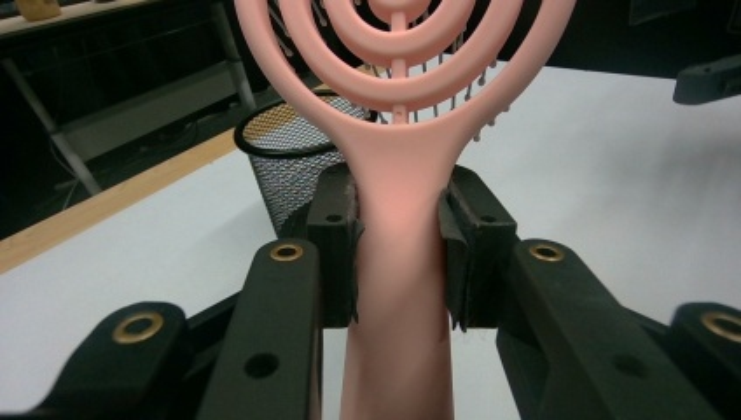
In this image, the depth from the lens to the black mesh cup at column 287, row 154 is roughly 8.2in.
